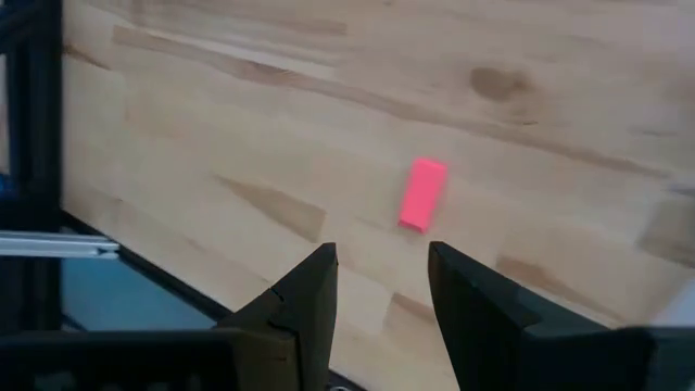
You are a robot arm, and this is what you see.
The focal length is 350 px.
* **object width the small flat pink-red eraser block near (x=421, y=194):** 2.3cm.
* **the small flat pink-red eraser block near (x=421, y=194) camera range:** 23.6cm.
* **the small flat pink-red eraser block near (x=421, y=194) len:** 4.9cm.
